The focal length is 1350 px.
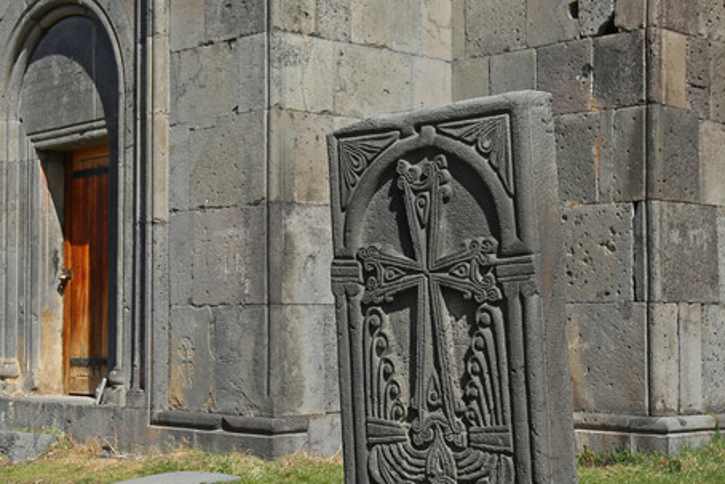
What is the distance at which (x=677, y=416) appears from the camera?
9159mm

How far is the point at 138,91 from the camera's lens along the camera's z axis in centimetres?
1019

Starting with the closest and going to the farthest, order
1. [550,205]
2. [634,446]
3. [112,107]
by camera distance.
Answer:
[550,205] → [634,446] → [112,107]

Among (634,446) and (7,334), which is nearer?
(634,446)

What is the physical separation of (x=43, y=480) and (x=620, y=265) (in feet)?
13.7

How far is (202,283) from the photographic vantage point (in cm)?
965

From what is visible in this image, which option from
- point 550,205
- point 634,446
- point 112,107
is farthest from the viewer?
point 112,107

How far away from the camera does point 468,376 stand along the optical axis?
18.5 feet

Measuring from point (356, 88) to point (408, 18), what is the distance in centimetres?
82

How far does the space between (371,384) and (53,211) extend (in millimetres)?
6342

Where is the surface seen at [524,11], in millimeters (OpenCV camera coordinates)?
(1198, -1704, 10093)

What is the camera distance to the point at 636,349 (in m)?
9.16

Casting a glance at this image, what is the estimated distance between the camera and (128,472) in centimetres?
919

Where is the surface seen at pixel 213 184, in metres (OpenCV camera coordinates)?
(-1.07, -0.41, 9.63)

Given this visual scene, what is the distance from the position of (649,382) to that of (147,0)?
4.58m

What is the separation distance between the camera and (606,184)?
9.36 m

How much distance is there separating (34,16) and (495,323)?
23.5 ft

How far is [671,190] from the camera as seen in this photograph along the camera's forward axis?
9252mm

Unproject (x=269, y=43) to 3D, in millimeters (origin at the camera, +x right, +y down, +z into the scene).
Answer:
(-644, -1365, 9288)

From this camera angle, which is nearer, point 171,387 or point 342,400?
point 342,400

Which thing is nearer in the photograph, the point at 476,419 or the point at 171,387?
the point at 476,419

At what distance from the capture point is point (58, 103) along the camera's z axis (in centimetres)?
1131

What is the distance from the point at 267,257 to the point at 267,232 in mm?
175
